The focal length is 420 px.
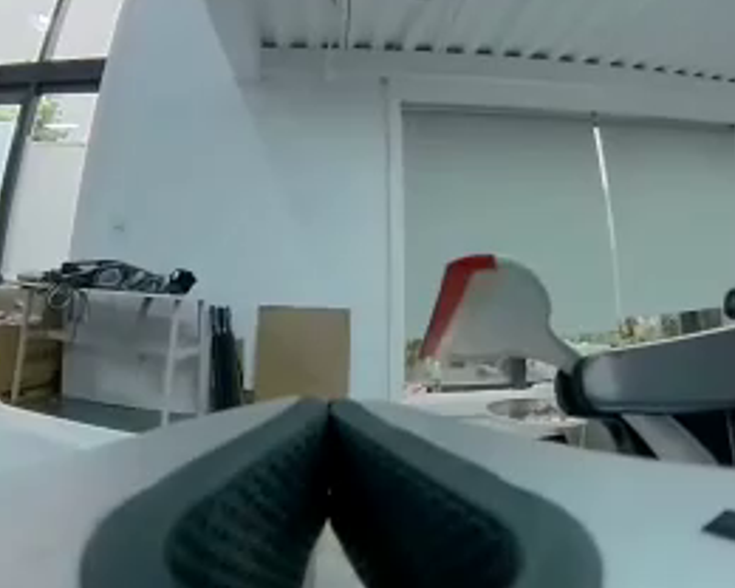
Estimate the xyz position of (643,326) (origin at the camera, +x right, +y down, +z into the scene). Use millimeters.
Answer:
(2211, 351, 3253)

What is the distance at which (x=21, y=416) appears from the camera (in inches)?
28.05

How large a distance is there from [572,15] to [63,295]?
11.919ft

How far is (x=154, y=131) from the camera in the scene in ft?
8.902

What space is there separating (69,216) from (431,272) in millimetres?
2893

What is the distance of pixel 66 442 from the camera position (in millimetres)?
666

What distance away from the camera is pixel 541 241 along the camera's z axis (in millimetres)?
3142

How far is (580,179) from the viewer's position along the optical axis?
3.198m

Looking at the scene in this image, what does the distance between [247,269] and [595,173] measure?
9.288 ft

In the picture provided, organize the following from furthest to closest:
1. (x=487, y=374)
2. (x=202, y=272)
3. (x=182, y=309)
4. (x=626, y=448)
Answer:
(x=487, y=374), (x=202, y=272), (x=182, y=309), (x=626, y=448)

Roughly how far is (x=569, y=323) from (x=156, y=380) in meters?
2.900

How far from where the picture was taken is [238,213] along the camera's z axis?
2790 mm

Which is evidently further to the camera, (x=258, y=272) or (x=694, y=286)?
(x=694, y=286)

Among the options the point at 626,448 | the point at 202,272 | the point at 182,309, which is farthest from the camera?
the point at 202,272

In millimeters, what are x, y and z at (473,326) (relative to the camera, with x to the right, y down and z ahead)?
(42, 14, 174)

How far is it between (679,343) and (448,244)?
292.8cm

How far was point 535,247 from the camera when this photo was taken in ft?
10.290

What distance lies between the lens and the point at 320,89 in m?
2.854

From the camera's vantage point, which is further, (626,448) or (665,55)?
(665,55)

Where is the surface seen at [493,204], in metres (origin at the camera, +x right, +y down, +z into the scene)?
(0.951, -0.638, 3.098)

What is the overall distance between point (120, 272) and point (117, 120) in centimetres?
136.1

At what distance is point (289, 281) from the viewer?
111.41 inches

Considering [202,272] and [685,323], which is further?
[685,323]
